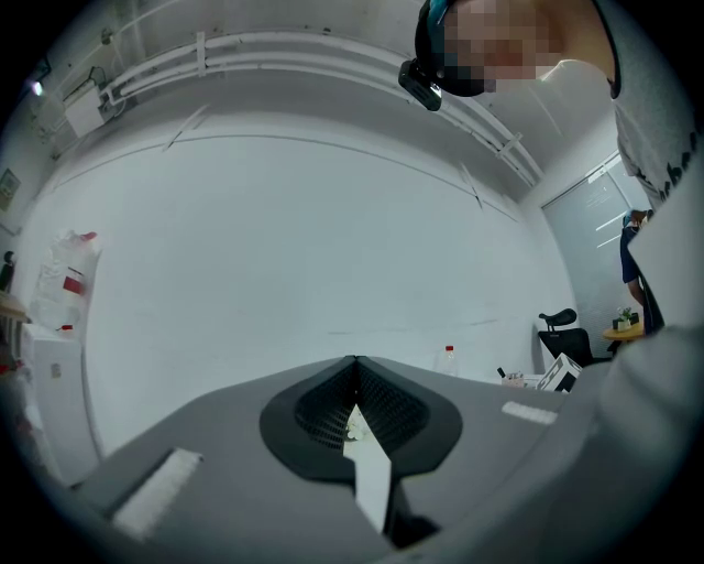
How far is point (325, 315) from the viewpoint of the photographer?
1.842 ft

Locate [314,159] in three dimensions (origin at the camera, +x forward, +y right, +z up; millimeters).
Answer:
(763, -208, 647)

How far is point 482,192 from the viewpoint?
53.81 inches

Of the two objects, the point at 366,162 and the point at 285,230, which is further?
the point at 366,162

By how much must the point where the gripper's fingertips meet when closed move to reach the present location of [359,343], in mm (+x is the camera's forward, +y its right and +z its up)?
(457, 14, -171)

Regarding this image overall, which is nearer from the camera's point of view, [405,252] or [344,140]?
[405,252]

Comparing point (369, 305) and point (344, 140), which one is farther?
point (344, 140)

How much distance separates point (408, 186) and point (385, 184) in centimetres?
16.9

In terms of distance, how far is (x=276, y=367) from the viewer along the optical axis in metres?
0.462

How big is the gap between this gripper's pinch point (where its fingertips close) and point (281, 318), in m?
0.478

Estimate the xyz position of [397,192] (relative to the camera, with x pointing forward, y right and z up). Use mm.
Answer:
(856, 252, 495)

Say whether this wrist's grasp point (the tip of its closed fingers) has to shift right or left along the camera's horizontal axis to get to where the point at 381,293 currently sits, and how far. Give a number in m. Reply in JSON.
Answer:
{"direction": "right", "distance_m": 0.104}

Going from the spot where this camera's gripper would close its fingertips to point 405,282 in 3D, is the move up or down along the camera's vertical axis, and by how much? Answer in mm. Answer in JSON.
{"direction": "up", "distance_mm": 42}

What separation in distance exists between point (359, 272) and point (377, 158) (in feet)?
2.635

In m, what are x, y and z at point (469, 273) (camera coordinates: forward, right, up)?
(0.840, 0.668, 0.035)

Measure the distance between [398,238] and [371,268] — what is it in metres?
0.223

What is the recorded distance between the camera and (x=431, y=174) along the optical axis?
3.383 feet

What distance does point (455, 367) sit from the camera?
25.18 inches

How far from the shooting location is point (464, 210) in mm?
1028

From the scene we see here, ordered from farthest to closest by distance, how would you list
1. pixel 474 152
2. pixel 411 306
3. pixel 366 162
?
pixel 474 152 > pixel 366 162 > pixel 411 306

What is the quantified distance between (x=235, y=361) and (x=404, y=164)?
4.525ft

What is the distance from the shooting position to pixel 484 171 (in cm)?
160.9

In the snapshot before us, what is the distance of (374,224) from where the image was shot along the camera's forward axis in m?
0.738

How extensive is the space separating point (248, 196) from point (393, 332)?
0.823 meters

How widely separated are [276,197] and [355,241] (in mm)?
394

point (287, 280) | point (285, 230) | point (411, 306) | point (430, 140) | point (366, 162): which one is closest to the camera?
point (287, 280)

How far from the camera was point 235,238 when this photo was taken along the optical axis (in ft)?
1.765
